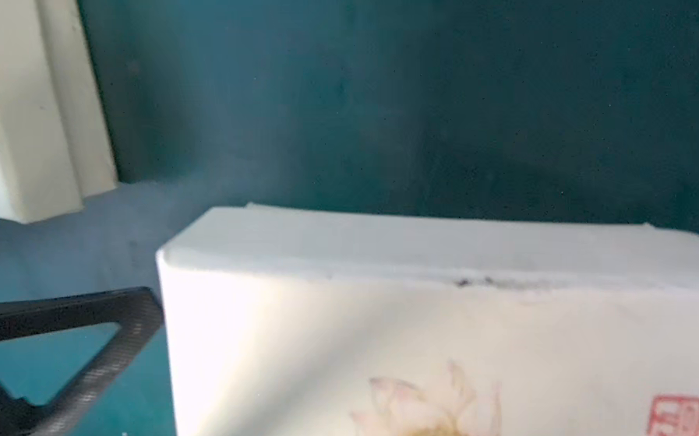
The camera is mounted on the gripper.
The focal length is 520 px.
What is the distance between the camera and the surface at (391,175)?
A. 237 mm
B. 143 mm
B.
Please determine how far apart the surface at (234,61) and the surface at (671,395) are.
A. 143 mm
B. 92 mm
A.
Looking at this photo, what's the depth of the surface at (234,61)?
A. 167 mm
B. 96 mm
A.
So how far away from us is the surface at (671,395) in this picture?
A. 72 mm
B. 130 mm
A.
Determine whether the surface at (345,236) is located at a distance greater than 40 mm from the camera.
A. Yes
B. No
A.
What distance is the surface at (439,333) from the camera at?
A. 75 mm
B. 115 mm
A.
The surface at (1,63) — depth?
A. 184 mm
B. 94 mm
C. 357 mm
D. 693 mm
A.
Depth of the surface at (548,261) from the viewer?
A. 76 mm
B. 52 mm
A.
